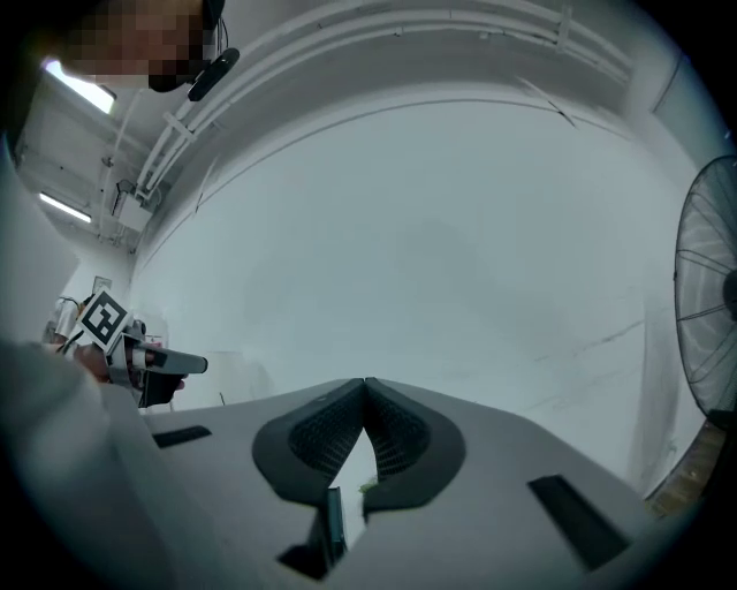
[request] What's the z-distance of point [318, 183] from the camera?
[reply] 60.3 cm.
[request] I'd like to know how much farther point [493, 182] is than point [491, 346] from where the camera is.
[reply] 8.3 cm.
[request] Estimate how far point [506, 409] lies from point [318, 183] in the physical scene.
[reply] 91.4 cm.
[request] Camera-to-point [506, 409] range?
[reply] 29.0 cm.
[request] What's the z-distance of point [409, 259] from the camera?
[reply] 43.5 cm.
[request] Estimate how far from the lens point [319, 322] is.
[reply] 46.2 cm.
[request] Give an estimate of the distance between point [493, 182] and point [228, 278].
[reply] 104.3 cm.
